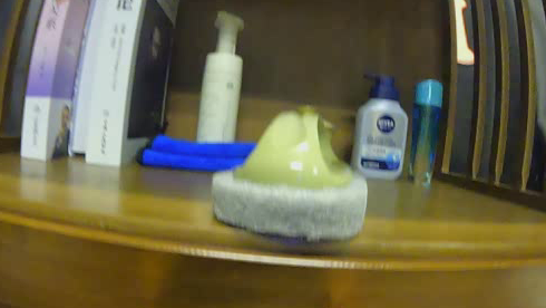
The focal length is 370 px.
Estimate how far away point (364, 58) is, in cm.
49.0
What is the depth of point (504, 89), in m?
0.334
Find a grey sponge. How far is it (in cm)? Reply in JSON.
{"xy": [314, 214], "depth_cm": 14.9}
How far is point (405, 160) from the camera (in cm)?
43.6
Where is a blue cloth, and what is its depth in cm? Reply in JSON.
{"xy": [166, 144], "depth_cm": 33.9}
